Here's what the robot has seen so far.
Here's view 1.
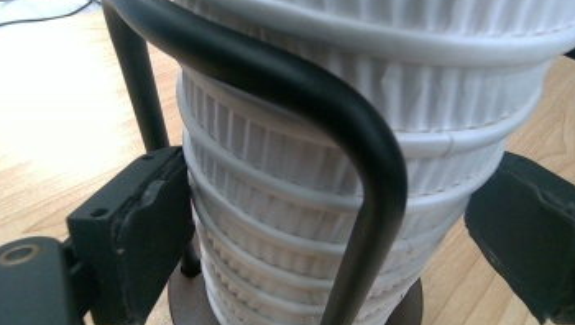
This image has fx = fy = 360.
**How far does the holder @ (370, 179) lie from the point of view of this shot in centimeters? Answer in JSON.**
{"answer_cm": 4.4}

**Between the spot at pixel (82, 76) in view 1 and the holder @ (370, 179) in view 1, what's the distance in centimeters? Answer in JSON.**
{"answer_cm": 27.1}

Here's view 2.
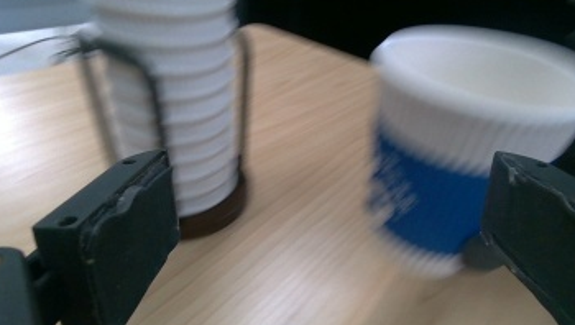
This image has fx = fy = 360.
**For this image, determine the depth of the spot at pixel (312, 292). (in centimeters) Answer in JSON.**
{"answer_cm": 22.0}

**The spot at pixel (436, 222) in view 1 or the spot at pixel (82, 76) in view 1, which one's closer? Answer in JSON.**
{"answer": "spot at pixel (436, 222) in view 1"}

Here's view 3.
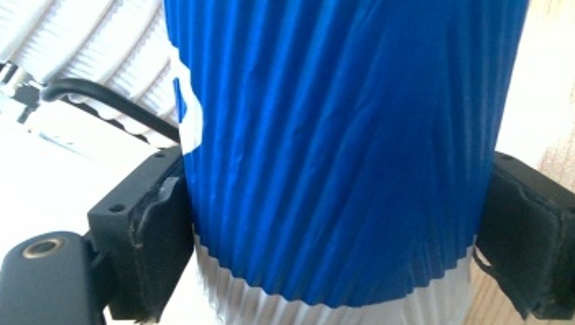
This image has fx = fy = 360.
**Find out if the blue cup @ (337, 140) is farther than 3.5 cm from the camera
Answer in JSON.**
{"answer": true}

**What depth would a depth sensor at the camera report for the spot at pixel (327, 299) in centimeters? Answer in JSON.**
{"answer_cm": 6.9}

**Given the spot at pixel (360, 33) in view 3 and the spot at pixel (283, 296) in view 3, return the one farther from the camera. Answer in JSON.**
{"answer": "spot at pixel (283, 296) in view 3"}

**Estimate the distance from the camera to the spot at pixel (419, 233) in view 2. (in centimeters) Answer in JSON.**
{"answer_cm": 14.3}

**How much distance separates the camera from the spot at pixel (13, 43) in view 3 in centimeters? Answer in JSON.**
{"answer_cm": 14.0}

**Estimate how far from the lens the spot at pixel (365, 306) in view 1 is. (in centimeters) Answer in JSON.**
{"answer_cm": 8.7}

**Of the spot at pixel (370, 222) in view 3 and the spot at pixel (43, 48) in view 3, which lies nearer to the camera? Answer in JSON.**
{"answer": "spot at pixel (370, 222) in view 3"}

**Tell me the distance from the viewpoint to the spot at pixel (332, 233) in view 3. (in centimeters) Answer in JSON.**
{"answer_cm": 6.3}

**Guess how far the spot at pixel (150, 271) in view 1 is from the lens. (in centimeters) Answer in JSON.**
{"answer_cm": 7.6}

